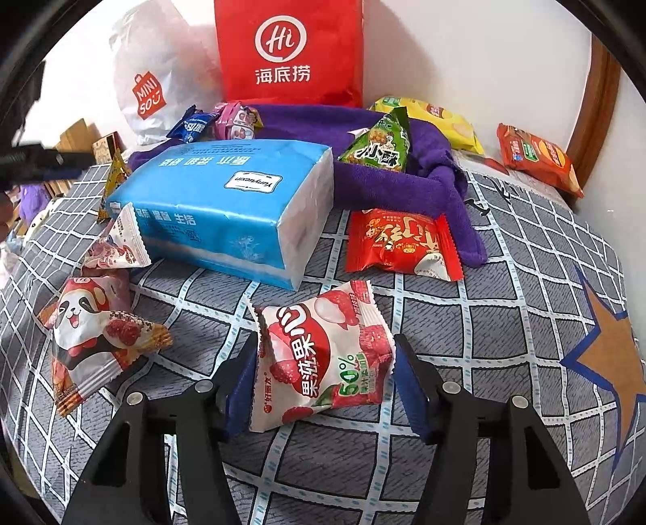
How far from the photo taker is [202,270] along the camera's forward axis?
0.148 metres

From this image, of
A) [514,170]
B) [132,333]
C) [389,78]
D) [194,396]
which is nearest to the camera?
[194,396]

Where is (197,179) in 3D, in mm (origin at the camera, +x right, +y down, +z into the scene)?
(-74, -54, 119)

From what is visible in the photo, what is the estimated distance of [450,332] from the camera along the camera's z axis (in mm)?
124

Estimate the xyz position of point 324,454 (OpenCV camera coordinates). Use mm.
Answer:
(-2, 74, 83)

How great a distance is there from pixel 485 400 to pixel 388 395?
1.96 inches

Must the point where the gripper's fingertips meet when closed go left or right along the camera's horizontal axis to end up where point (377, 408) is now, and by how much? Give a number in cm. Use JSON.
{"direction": "right", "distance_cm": 2.1}

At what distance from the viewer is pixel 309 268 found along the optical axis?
0.154 meters

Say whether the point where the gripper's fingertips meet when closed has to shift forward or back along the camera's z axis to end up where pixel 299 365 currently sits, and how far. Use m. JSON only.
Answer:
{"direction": "back", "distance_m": 0.033}

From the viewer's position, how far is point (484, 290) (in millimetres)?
138

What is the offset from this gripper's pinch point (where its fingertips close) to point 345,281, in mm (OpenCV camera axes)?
(9, -32, 18)

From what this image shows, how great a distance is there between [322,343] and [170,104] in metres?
0.482

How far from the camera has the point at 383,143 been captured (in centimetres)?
19.6

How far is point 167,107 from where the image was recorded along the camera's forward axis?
0.998 feet

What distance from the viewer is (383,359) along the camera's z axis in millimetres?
101

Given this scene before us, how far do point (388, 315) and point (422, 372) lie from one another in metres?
0.053

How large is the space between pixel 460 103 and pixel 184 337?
0.521m

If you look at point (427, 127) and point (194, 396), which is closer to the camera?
point (194, 396)

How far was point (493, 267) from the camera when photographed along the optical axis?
0.149m

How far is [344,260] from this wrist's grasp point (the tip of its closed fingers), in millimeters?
54

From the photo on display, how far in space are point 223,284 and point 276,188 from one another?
68 millimetres

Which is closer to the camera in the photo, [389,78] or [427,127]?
[427,127]

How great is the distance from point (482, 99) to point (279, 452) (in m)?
0.548

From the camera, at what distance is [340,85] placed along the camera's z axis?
0.929 feet

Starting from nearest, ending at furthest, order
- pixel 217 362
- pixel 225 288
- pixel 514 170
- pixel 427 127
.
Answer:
pixel 217 362, pixel 225 288, pixel 427 127, pixel 514 170

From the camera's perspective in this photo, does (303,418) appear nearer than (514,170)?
Yes

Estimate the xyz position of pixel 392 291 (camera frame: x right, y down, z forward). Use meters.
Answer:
(0.037, 0.010, 0.142)
